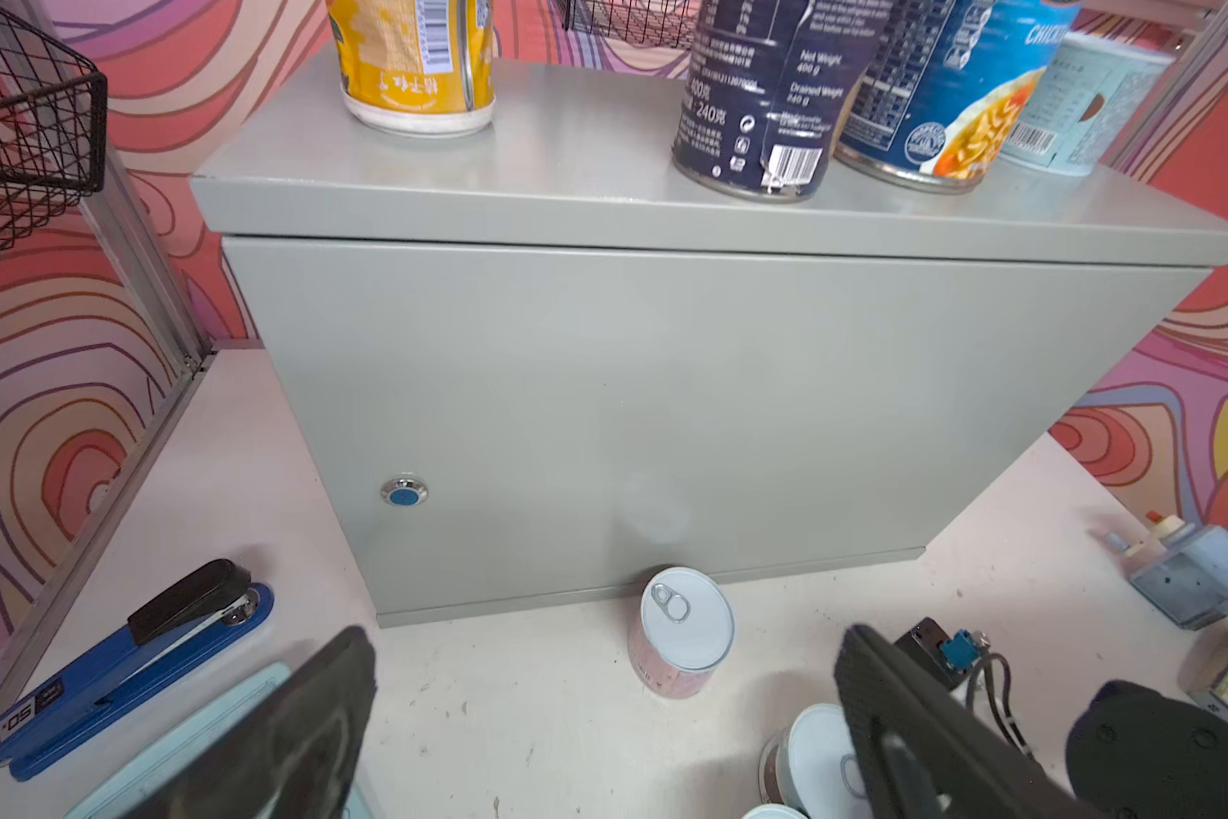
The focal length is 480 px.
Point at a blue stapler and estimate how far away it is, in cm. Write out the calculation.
Pixel: (212, 606)
Endpoints: (105, 637), (146, 698)
Size in the image = √((146 - 105)² + (698 - 637)²) = 73 px
Physical size ≈ 5.3 cm
Depth = focal length × physical size / size in the image = 480 × 5.3 / 73 = 34.8 cm
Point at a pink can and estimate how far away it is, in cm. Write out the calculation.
Pixel: (684, 620)
Endpoints: (638, 613), (726, 657)
Size in the image = √((726 - 638)² + (657 - 613)²) = 98 px
Physical size ≈ 7.1 cm
Depth = focal length × physical size / size in the image = 480 × 7.1 / 98 = 34.8 cm
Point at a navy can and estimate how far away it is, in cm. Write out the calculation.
Pixel: (794, 18)
Endpoints: (693, 45), (854, 85)
Size in the image = √((854 - 693)² + (85 - 45)²) = 166 px
Physical size ≈ 6.5 cm
Depth = focal length × physical size / size in the image = 480 × 6.5 / 166 = 18.8 cm
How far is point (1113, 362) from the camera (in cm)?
33.6
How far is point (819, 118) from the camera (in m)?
0.19
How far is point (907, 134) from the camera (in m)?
0.24
